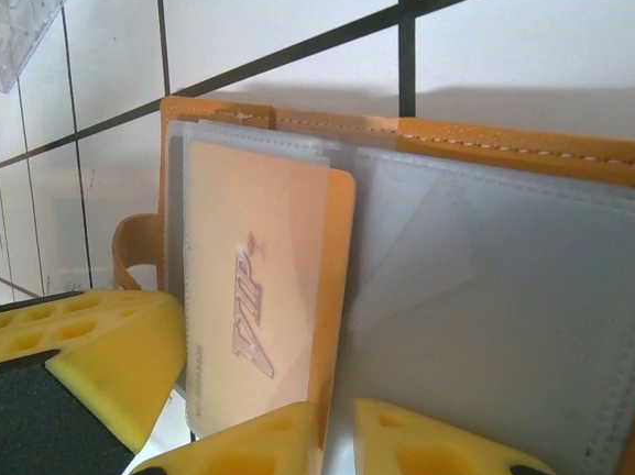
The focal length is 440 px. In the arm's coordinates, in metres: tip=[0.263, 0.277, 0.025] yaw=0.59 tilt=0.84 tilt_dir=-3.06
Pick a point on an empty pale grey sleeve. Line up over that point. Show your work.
Empty pale grey sleeve: pixel (503, 323)
Going straight down, the gripper lands at: (339, 420)
Offset right in the picture ≈ 0.034 m
Offset up in the picture ≈ 0.026 m
Picture right, in the arm's axes = (cos(yaw), sin(yaw)) = (cos(0.59), sin(0.59)) = (0.831, 0.556)
Picture up, in the arm's axes = (-sin(yaw), cos(yaw)) = (-0.556, 0.831)
Move = offset right * picture right + offset up * picture up = 0.034 * (0.831, 0.556) + 0.026 * (-0.556, 0.831) = (0.014, 0.041) m
Target = tip + move = (0.263, 0.277) + (0.014, 0.041) = (0.277, 0.318) m
Length of the move = sqrt(0.014^2 + 0.041^2) = 0.043 m
Lined up before moving (within 0.02 m)? 0.043 >= 0.02, so no
